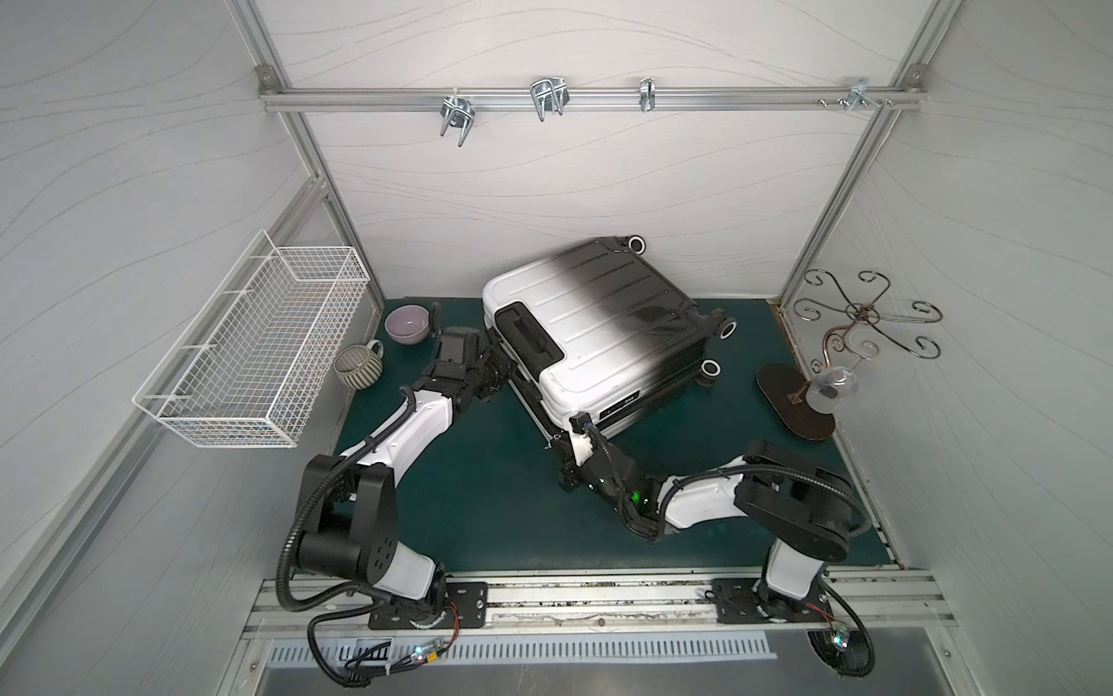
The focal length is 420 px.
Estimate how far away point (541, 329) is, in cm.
86.5
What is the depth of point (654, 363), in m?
0.83
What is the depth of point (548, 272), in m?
0.98
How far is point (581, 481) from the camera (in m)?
0.76
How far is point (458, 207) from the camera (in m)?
1.04
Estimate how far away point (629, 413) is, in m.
0.89
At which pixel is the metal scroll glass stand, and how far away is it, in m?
(781, 394), 1.021 m
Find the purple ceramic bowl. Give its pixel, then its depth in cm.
(406, 324), 113.3 cm
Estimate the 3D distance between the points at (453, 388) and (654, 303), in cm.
47.6
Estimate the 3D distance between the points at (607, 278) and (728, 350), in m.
0.31
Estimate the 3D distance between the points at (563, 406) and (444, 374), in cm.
22.0
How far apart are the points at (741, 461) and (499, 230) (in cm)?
80.0
